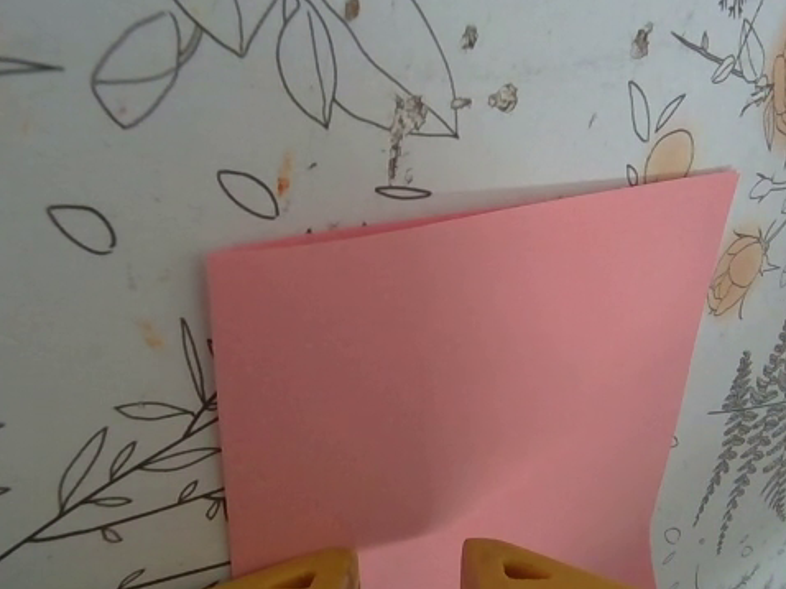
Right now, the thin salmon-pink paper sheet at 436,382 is 2.9 centimetres from the gripper tips.
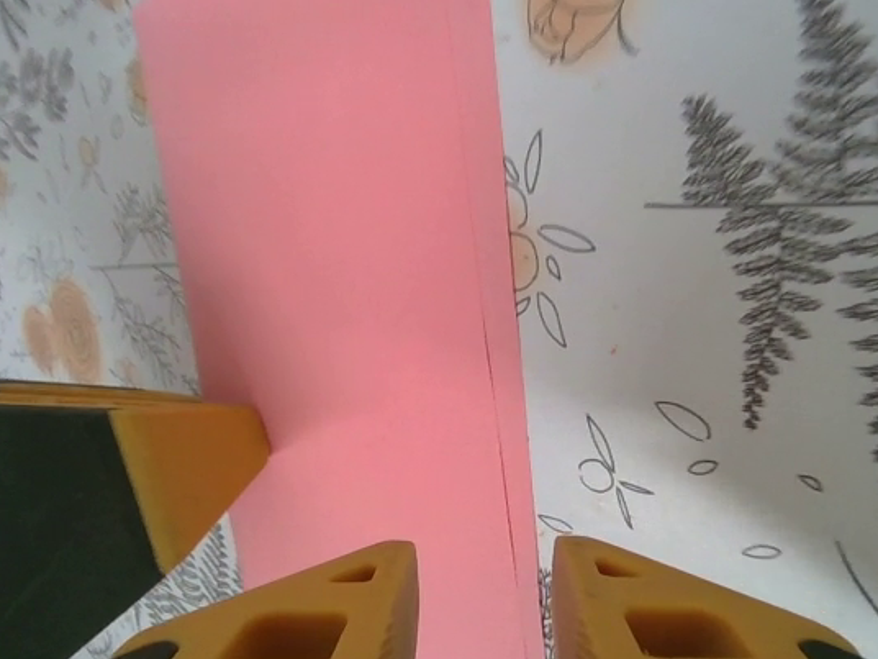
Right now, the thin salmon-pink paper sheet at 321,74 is 10.5 centimetres from the gripper tips.
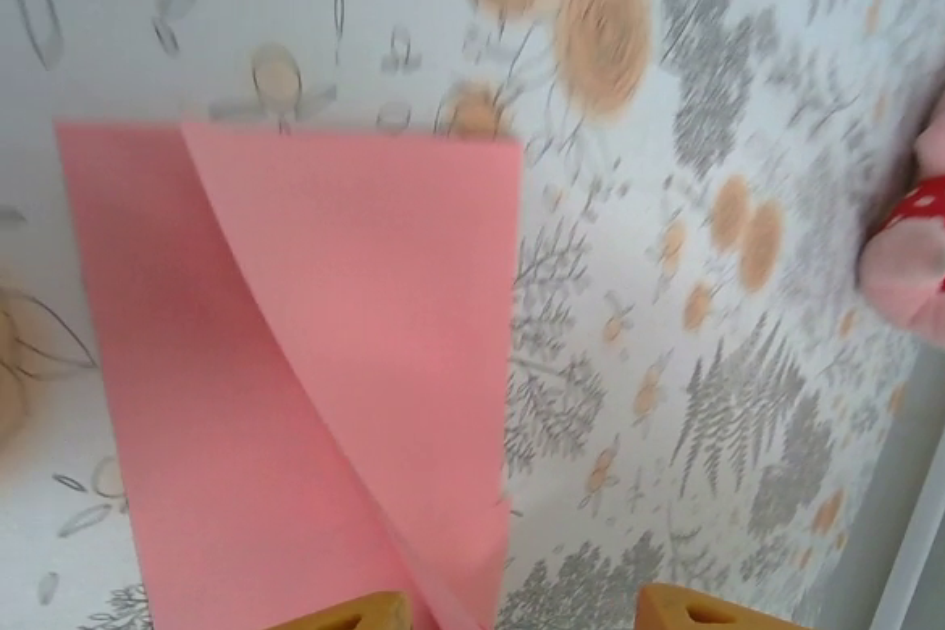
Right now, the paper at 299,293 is 7.7 centimetres from the gripper tips.
